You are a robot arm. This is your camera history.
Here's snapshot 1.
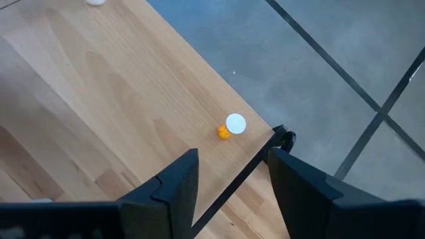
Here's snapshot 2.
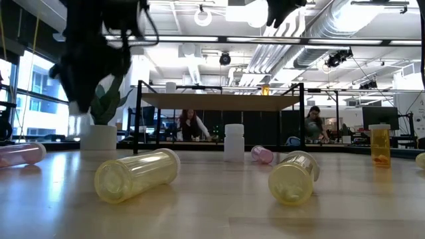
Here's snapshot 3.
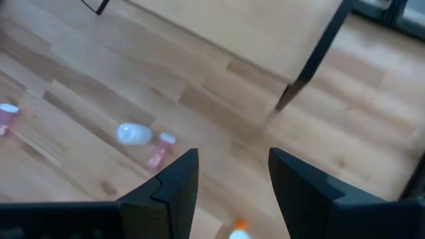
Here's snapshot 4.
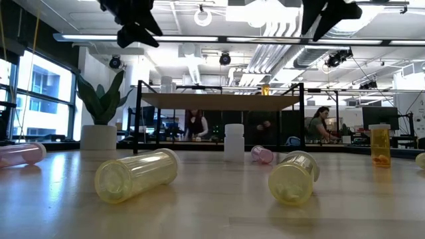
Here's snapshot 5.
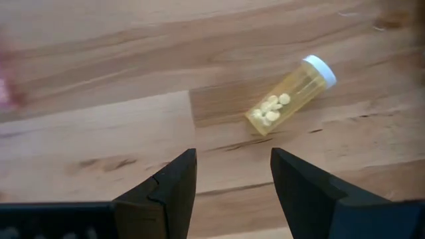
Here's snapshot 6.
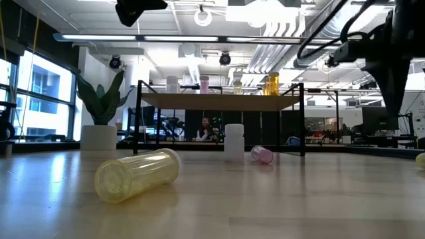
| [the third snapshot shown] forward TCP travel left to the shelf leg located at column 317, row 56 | 9.6 cm |
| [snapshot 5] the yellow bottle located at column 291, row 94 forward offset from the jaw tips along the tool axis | 6.9 cm |
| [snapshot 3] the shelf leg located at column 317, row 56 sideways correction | 7.6 cm to the right |
